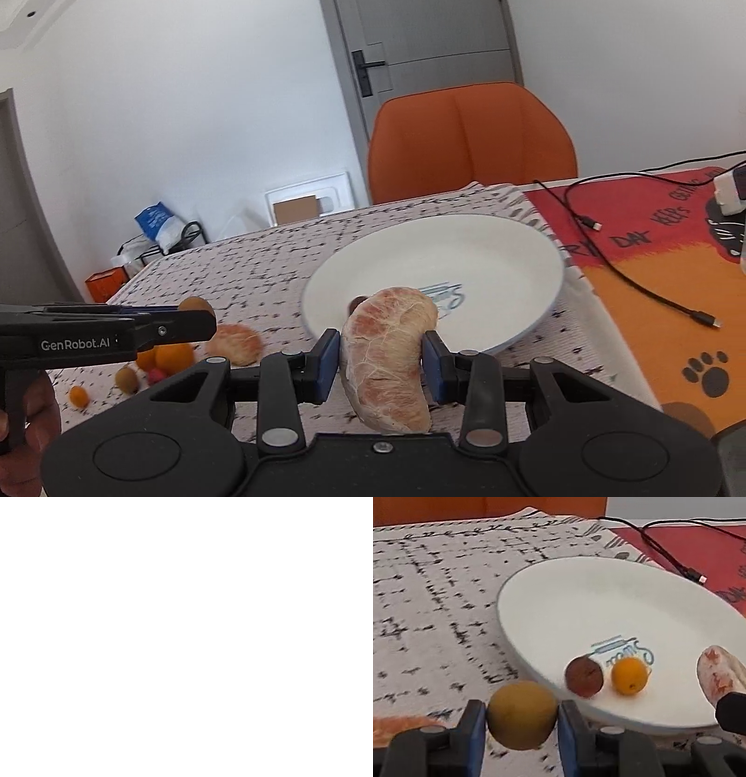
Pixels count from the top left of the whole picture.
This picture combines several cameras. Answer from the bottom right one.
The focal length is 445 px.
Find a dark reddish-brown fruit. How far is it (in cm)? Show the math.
Location: (584, 677)
Edge pixels: (567, 665), (600, 689)
Apparent span = sqrt((600 - 567)^2 + (689 - 665)^2) = 41 px
True span: about 2.7 cm
Distance = focal length * true span / apparent span = 445 * 2.7 / 41 = 29.3 cm
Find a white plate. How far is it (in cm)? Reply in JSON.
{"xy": [588, 589], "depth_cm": 37.9}
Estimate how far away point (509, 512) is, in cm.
84.6
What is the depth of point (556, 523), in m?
0.557
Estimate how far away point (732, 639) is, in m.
0.331
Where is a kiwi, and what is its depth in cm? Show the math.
Location: (522, 714)
Edge pixels: (517, 750), (525, 680)
Apparent span = sqrt((525 - 517)^2 + (750 - 680)^2) = 70 px
True span: about 2.4 cm
Distance = focal length * true span / apparent span = 445 * 2.4 / 70 = 15.3 cm
